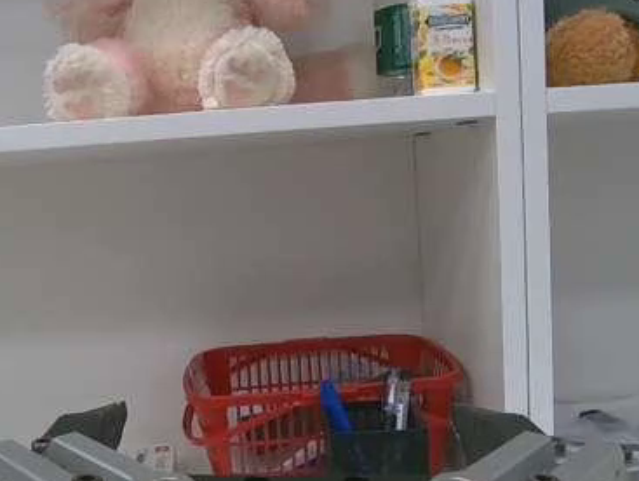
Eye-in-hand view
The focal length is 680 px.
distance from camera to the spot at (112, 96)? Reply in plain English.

The estimated depth of the spot at (112, 96) from the camera is 20.2 inches.

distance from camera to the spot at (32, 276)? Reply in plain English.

The estimated depth of the spot at (32, 276) from the camera is 27.9 inches.

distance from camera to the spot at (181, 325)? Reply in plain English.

The estimated depth of the spot at (181, 325) from the camera is 28.9 inches.

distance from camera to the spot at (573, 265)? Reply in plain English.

The estimated depth of the spot at (573, 265) from the camera is 30.8 inches.

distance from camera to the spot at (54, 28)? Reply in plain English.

The estimated depth of the spot at (54, 28) from the camera is 27.2 inches.

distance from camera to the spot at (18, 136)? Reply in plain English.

The estimated depth of the spot at (18, 136) from the camera is 18.6 inches.

